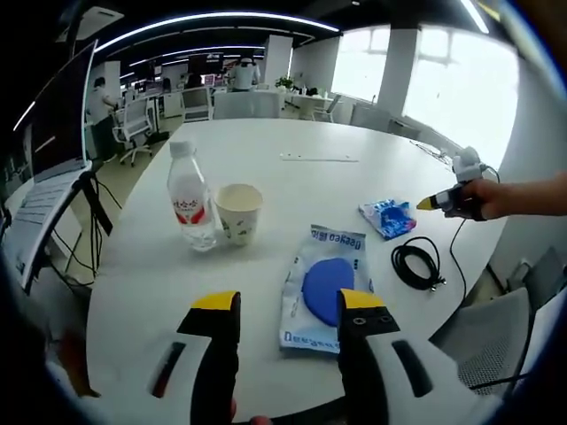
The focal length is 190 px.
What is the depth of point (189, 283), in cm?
22.6
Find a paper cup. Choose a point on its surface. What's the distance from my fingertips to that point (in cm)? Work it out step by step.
Where the fingertips would meet: at (285, 283), depth ~ 12.4 cm
Paper cup: at (239, 201), depth ~ 29.0 cm
Ahead = object depth - fingertip depth = 29.0 - 12.4 = 16.6 cm
Right of the fingertips ~ -7.7 cm
Down from the fingertips ~ -6.6 cm
Distance = sqrt(ahead**2 + right**2 + down**2) = sqrt(16.6**2 + (-7.7)**2 + (-6.6)**2) = 19.5 cm
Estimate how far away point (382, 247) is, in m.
0.328
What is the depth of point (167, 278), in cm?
22.3
